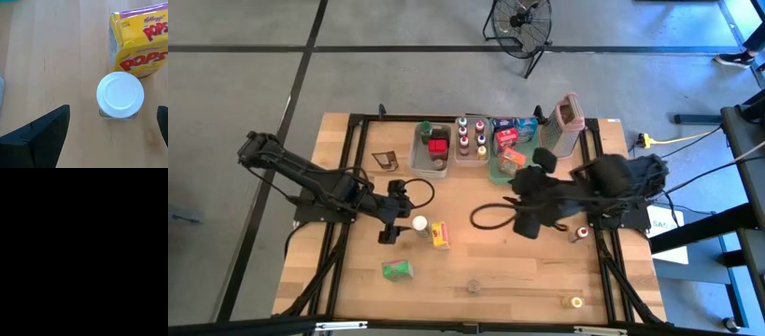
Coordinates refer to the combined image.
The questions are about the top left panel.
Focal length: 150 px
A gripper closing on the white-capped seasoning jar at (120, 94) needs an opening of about 1.8 in.
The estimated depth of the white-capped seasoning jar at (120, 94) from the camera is 5.6 in.
